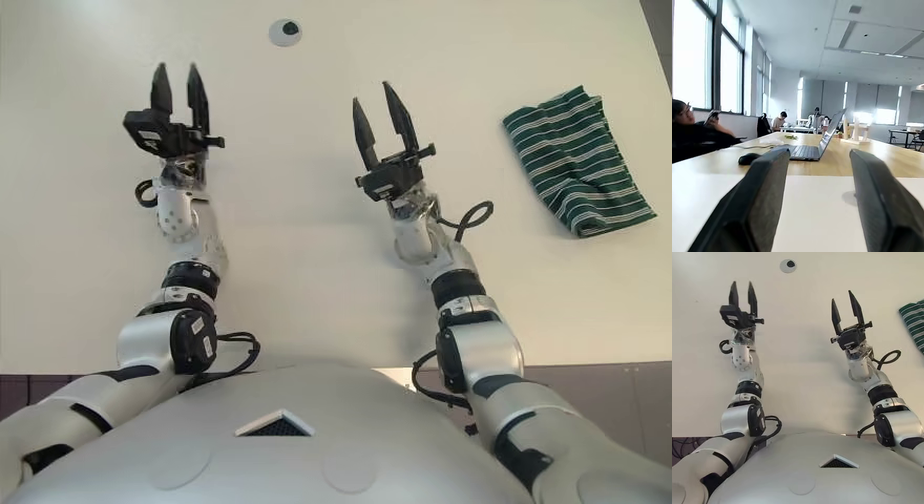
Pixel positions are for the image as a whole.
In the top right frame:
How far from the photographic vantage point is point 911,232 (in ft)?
0.151

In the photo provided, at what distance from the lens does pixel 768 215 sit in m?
0.066

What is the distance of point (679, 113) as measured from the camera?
1.101 m

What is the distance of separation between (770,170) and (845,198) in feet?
0.729

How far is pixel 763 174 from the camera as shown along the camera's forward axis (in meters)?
0.066

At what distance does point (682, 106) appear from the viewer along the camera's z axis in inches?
44.08

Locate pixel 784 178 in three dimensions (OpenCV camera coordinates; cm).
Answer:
(-0.8, 3.0, 9.0)

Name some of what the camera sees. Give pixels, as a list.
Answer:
- dark mouse [749, 157]
- open laptop [812, 148]

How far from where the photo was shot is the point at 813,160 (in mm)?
505

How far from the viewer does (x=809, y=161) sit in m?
0.491

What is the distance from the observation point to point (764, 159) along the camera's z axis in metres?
0.076

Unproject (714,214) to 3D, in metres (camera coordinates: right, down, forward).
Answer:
(-0.028, 0.030, 0.055)
